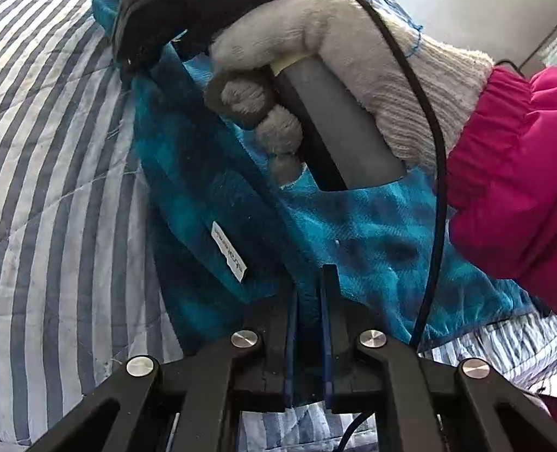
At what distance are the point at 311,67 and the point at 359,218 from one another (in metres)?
0.185

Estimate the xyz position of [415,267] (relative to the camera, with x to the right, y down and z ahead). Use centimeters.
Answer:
(12.1, 3.9, 27.9)

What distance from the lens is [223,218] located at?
5.64 inches

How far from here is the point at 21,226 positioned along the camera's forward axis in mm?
175

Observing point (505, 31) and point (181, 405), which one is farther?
point (505, 31)

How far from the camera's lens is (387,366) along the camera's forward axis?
71 mm

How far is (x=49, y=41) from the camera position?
0.795 feet

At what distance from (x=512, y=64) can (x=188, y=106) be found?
254.3 cm

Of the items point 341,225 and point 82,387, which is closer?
point 82,387

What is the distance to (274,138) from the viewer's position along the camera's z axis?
13.9cm

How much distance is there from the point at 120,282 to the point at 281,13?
0.563 ft

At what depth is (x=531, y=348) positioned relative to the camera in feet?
1.027

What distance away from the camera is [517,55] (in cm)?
199.1

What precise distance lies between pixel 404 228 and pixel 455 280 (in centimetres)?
7.4

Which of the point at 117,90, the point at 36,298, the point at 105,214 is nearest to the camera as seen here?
the point at 36,298

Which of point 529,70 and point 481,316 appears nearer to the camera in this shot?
point 481,316

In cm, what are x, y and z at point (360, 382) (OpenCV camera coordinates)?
(1.9, 3.8, 7.2)

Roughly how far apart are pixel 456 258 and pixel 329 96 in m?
0.258

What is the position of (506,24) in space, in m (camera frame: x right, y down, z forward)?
(1.704, -1.475, 1.751)

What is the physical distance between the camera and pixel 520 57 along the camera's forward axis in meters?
2.002

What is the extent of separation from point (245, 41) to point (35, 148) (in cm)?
19.1

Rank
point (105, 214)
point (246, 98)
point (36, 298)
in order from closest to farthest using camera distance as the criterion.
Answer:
point (246, 98)
point (36, 298)
point (105, 214)

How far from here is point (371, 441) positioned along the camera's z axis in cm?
19.7
